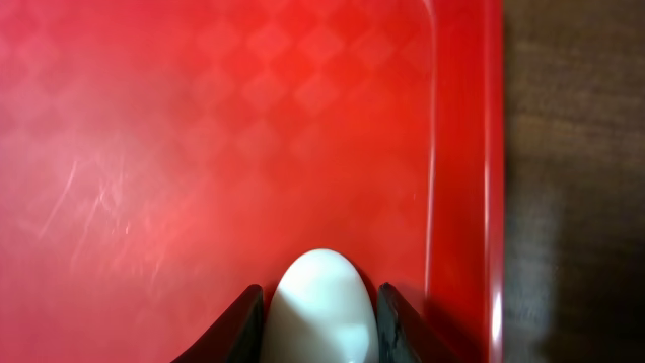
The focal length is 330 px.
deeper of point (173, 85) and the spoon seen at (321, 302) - point (173, 85)
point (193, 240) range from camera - 10 cm
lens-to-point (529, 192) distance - 11 cm
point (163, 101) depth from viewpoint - 11 cm
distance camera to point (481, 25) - 10 cm
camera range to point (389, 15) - 12 cm
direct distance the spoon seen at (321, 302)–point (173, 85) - 9 cm
